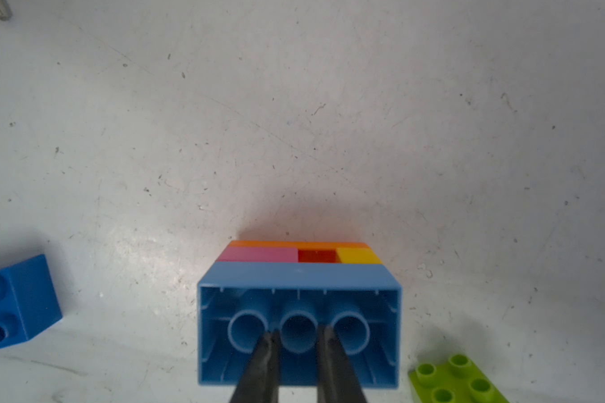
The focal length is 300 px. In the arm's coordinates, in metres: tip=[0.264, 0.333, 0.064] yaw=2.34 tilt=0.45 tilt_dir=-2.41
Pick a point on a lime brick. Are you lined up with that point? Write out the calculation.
Lime brick: pixel (464, 400)
Where the gripper would land: (298, 346)
Gap right in the picture ≈ 0.070 m
Gap up in the picture ≈ -0.037 m
Picture right, in the arm's axes = (cos(yaw), sin(yaw)) = (cos(2.34), sin(2.34)) = (-0.696, 0.718)
Picture up, in the arm's axes = (-sin(yaw), cos(yaw)) = (-0.718, -0.696)
Move = gap right · picture right + gap up · picture up = 0.070 · (-0.696, 0.718) + (-0.037) · (-0.718, -0.696) = (-0.022, 0.076) m
Target = tip + move = (0.264, 0.333) + (-0.022, 0.076) = (0.242, 0.409) m
Distance to move = √((-0.022)² + 0.076²) = 0.079 m
Lined up (within 0.02 m)? 0.079 ≥ 0.02, so no
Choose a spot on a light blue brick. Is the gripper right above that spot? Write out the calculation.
Light blue brick: pixel (300, 275)
Where the gripper would land: (298, 346)
Gap right in the picture ≈ 0.001 m
Gap up in the picture ≈ 0.018 m
Picture right, in the arm's axes = (cos(yaw), sin(yaw)) = (cos(2.34), sin(2.34)) = (-0.696, 0.718)
Picture up, in the arm's axes = (-sin(yaw), cos(yaw)) = (-0.718, -0.696)
Move = gap right · picture right + gap up · picture up = 0.001 · (-0.696, 0.718) + 0.018 · (-0.718, -0.696) = (-0.014, -0.012) m
Target = tip + move = (0.264, 0.333) + (-0.014, -0.012) = (0.250, 0.321) m
Distance to move = √((-0.014)² + (-0.012)²) = 0.018 m
Lined up (within 0.02 m)? 0.018 < 0.02, so yes
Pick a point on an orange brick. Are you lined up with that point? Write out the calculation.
Orange brick: pixel (297, 244)
Where the gripper would land: (298, 346)
Gap right in the picture ≈ 0.000 m
Gap up in the picture ≈ 0.022 m
Picture right, in the arm's axes = (cos(yaw), sin(yaw)) = (cos(2.34), sin(2.34)) = (-0.696, 0.718)
Picture up, in the arm's axes = (-sin(yaw), cos(yaw)) = (-0.718, -0.696)
Move = gap right · picture right + gap up · picture up = 0.000 · (-0.696, 0.718) + 0.022 · (-0.718, -0.696) = (-0.016, -0.015) m
Target = tip + move = (0.264, 0.333) + (-0.016, -0.015) = (0.248, 0.318) m
Distance to move = √((-0.016)² + (-0.015)²) = 0.022 m
Lined up (within 0.02 m)? 0.022 ≥ 0.02, so no
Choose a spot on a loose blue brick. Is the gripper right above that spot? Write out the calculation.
Loose blue brick: pixel (0, 305)
Where the gripper would land: (298, 346)
Gap right in the picture ≈ -0.125 m
Gap up in the picture ≈ -0.001 m
Picture right, in the arm's axes = (cos(yaw), sin(yaw)) = (cos(2.34), sin(2.34)) = (-0.696, 0.718)
Picture up, in the arm's axes = (-sin(yaw), cos(yaw)) = (-0.718, -0.696)
Move = gap right · picture right + gap up · picture up = -0.125 · (-0.696, 0.718) + (-0.001) · (-0.718, -0.696) = (0.088, -0.089) m
Target = tip + move = (0.264, 0.333) + (0.088, -0.089) = (0.352, 0.244) m
Distance to move = √(0.088² + (-0.089)²) = 0.125 m
Lined up (within 0.02 m)? 0.125 ≥ 0.02, so no
